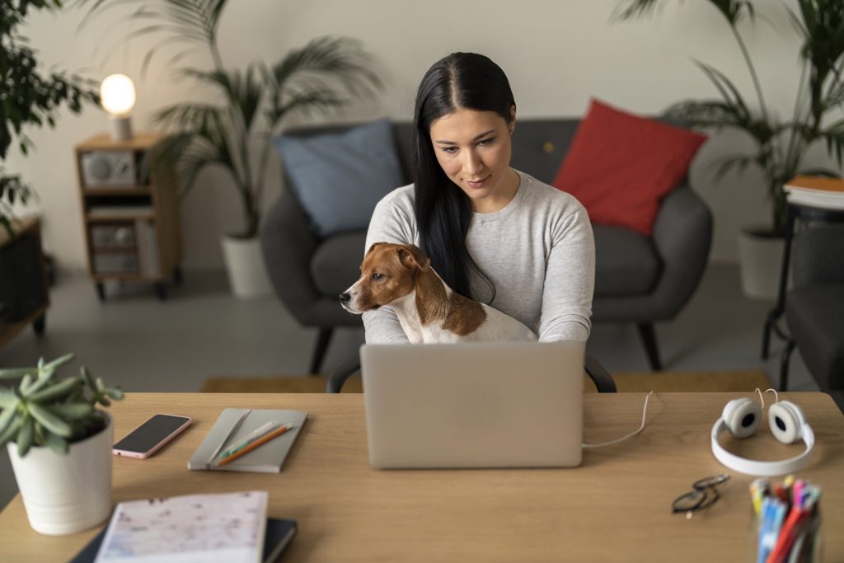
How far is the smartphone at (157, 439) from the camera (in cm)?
146.2
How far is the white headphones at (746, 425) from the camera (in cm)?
141.2
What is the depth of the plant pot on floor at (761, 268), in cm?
388.7
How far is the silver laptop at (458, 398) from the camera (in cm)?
126.3
